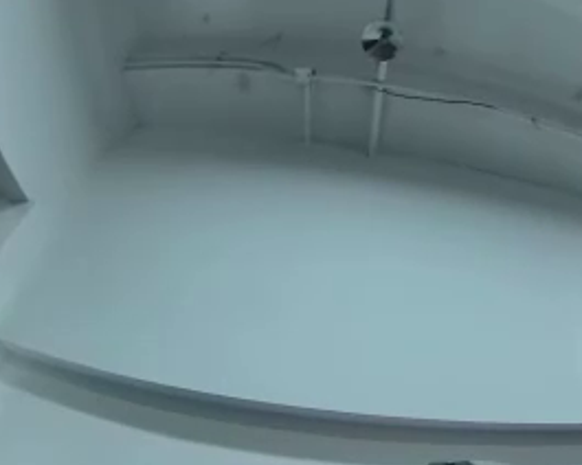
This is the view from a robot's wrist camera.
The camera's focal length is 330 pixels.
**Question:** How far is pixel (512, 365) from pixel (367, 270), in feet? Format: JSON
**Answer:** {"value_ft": 2.4}

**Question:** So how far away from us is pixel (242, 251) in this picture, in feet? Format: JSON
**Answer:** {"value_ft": 5.2}

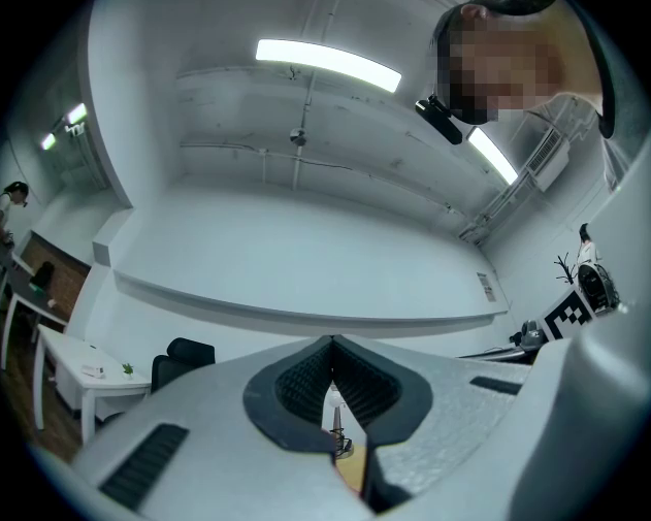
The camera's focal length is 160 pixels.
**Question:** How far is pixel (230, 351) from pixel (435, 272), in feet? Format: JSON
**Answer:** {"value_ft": 7.8}

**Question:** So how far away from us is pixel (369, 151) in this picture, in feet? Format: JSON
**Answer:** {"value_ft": 5.8}

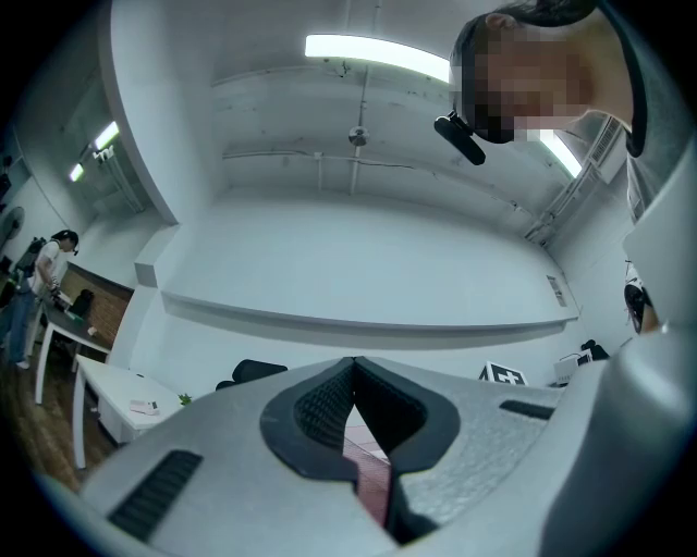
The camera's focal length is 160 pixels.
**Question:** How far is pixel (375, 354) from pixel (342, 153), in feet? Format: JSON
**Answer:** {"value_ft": 6.6}

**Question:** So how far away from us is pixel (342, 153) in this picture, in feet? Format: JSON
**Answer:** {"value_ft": 5.2}

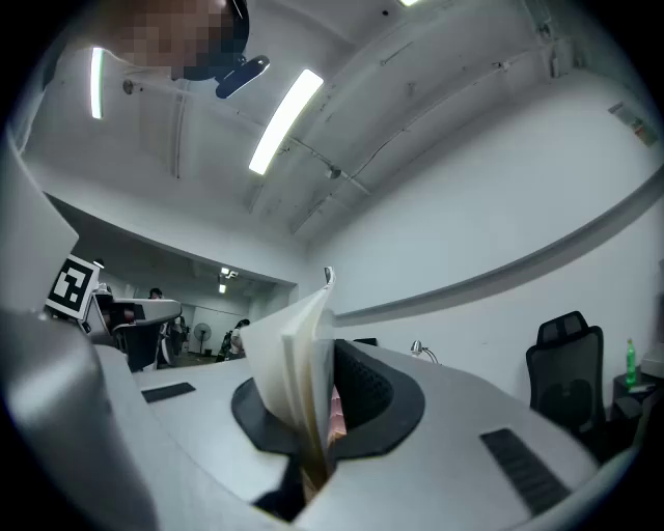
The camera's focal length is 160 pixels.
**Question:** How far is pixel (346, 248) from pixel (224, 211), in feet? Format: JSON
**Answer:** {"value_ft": 7.3}

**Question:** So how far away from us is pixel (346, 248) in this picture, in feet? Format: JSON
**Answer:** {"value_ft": 7.5}

